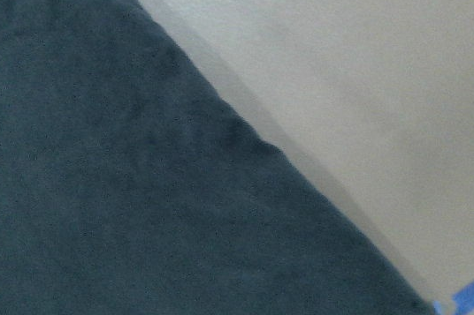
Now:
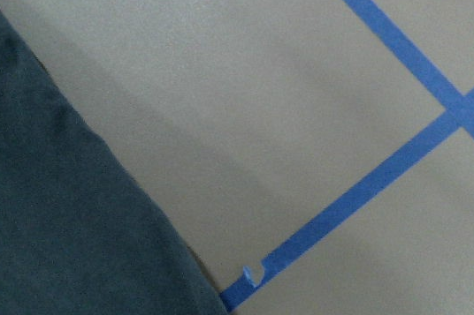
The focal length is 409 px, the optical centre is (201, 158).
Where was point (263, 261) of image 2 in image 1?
[454, 297]
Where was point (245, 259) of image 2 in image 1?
[435, 294]
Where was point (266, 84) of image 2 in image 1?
[458, 108]
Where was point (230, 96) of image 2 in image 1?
[416, 120]
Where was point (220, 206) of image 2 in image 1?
[406, 237]
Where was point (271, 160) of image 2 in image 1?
[464, 189]
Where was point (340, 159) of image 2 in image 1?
out of view
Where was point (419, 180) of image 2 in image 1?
out of view
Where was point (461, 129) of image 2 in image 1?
out of view
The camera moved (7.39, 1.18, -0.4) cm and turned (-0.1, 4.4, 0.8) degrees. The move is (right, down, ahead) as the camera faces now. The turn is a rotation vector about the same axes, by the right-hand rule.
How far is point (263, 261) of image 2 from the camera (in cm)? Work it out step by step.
Match in image 1: (454, 297)
Lens distortion: small
Corrected for the turn = (454, 297) rotated by (0.1, -4.4, -0.8) degrees = (414, 287)
Disparity in x = 414 - 263 = 151 px
Pixels from centre = 414 - 201 = 213 px
Depth = (focal length * move right - pixels from centre * move ahead) / disparity = (409 * 7.39 - 213 * (-0.4)) / 151 = (3022.51 - (-85.2)) / 151 = 3107.71 / 151 = 20.6 cm
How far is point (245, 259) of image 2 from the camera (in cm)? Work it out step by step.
Match in image 1: (435, 294)
Lens distortion: small
Corrected for the turn = (435, 294) rotated by (0.1, -4.4, -0.8) degrees = (397, 285)
Disparity in x = 397 - 245 = 152 px
Pixels from centre = 397 - 201 = 196 px
Depth = (focal length * move right - pixels from centre * move ahead) / disparity = (409 * 7.39 - 196 * (-0.4)) / 152 = (3022.51 - (-78.4)) / 152 = 3100.91 / 152 = 20.4 cm
